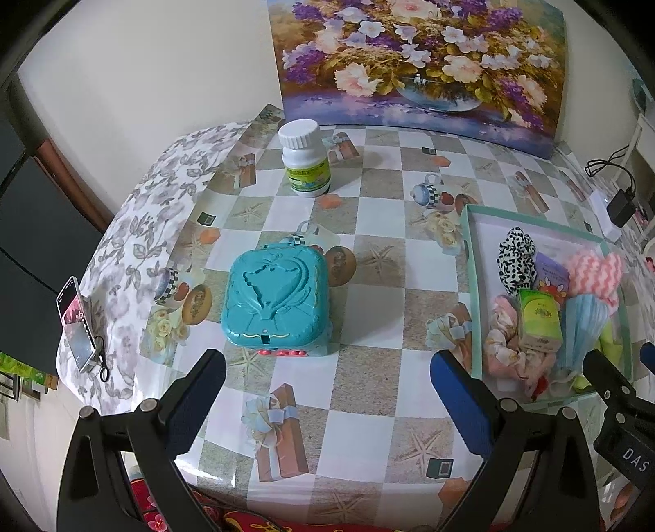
3D dist the surface at (510, 376) to the surface at (127, 255) (cm) = 59
3D dist the surface at (451, 315) to the surface at (493, 128) (cm) = 42
3D dist the surface at (434, 278) to the surface at (191, 397) (cm) = 26
proximity winner the surface at (451, 315) vs the surface at (493, 128) = surface at (451, 315)
farther from lens, the surface at (191, 397) or the surface at (434, 149) = surface at (434, 149)
extra depth of the surface at (127, 255) over the surface at (434, 278) (cm) = 9
